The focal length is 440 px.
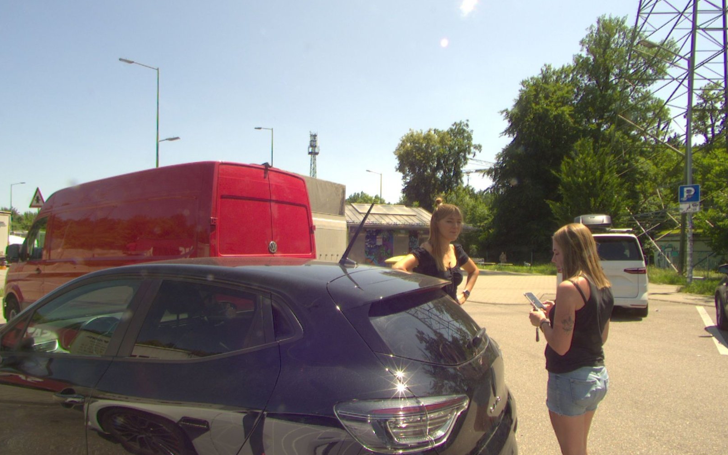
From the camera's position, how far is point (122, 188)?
5.97 metres

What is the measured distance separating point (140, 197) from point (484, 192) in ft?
177

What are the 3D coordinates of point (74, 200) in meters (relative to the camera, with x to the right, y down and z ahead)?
(-4.52, -0.41, 6.79)

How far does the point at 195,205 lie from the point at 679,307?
12.9 metres

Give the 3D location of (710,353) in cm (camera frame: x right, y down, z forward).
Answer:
(510, 179, 668)

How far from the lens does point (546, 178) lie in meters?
53.0

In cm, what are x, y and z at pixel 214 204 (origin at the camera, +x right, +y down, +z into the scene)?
(-167, -25, 489)

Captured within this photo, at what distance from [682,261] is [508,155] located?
2373 cm

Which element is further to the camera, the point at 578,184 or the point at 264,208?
the point at 578,184

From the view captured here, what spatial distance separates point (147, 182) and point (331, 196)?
4.15 m

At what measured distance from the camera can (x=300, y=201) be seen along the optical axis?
19.7 ft

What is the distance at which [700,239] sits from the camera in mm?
31525

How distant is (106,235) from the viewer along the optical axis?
606 cm

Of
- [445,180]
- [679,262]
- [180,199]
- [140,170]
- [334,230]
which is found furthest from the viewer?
[445,180]

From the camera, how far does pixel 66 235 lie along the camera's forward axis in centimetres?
673

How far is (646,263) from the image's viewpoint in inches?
388

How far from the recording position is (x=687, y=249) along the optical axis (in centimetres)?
3608

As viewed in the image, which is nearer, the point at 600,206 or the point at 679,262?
the point at 600,206

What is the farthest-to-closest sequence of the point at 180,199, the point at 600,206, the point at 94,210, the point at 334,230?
the point at 600,206 → the point at 334,230 → the point at 94,210 → the point at 180,199

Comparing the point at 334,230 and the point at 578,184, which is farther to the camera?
the point at 578,184

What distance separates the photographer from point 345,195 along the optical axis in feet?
31.6

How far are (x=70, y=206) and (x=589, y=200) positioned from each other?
32248 millimetres

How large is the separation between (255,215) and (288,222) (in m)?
0.56
